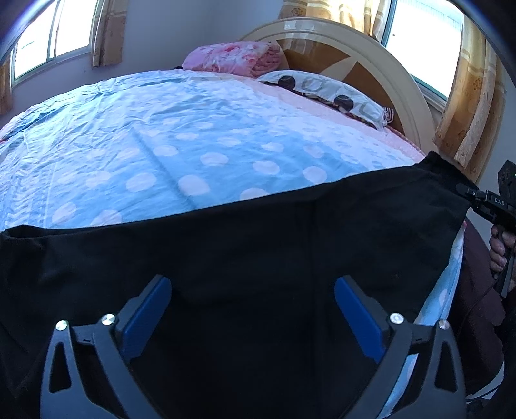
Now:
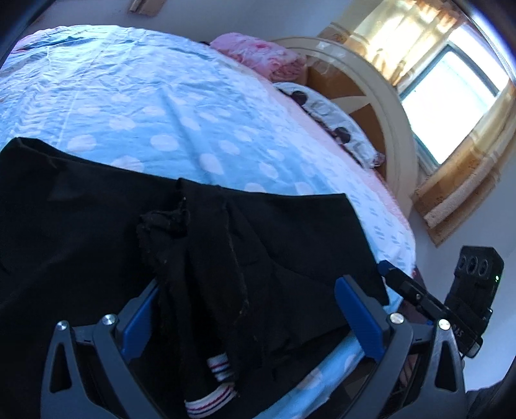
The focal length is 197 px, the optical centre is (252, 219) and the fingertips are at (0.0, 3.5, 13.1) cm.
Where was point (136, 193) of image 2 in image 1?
[112, 248]
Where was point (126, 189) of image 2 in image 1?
[103, 247]
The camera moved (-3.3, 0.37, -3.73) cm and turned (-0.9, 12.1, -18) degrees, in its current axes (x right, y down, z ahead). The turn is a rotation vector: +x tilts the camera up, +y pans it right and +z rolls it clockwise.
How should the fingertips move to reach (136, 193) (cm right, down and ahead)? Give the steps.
Same point in image 1: (112, 248)
Lens distortion: too large to triangulate
Estimated depth ≈ 12.1 cm
Right of the camera ≈ -8.2 cm
Down from the camera ≈ -1.8 cm
Offset = (right, down, depth) − fingertips = (-8.2, -1.8, 12.1) − (0.0, 3.5, 13.1) = (-8.2, -5.3, -1.0) cm
Between the fingers? no
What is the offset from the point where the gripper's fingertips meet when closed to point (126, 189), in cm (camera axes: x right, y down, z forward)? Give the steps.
Same point in image 1: (103, 247)
Lens distortion: too large to triangulate
Estimated depth ≈ 11.8 cm
Right of the camera ≈ -8.9 cm
Down from the camera ≈ -2.2 cm
Offset = (right, down, depth) − fingertips = (-8.9, -2.2, 11.8) − (0.0, 3.5, 13.1) = (-8.9, -5.7, -1.3) cm
Between the fingers? no
